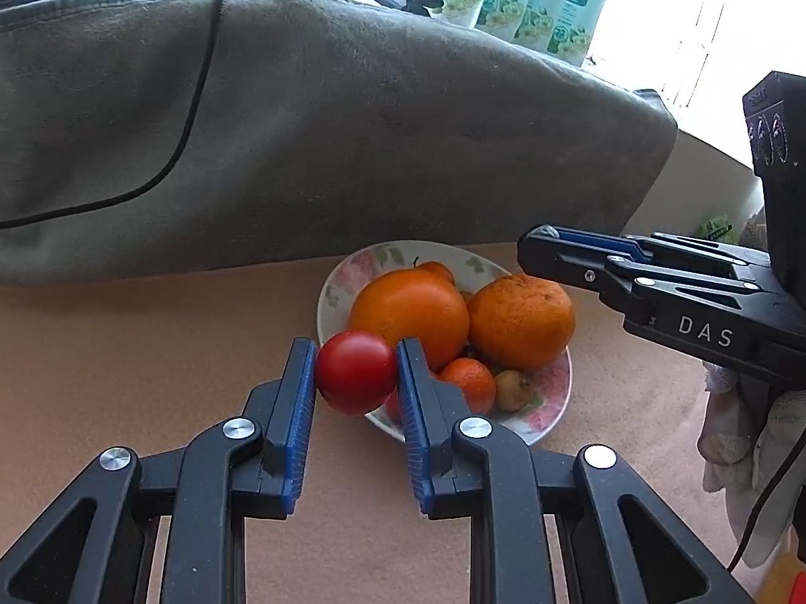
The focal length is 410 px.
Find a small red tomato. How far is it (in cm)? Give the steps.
Position in the image: (355, 362)
Edges: (330, 339), (382, 403)
Span in pixels = √((382 − 330)² + (403 − 339)²) = 82 px
True span ≈ 2.3 cm
Depth = focal length × true span ÷ span in pixels = 410 × 2.3 ÷ 82 = 11.5 cm
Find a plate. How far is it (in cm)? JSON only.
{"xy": [552, 380], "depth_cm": 24.3}
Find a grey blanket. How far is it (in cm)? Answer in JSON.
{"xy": [348, 126], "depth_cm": 22.8}
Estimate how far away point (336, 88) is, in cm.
21.3
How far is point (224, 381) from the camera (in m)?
0.221
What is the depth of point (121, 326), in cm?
22.6
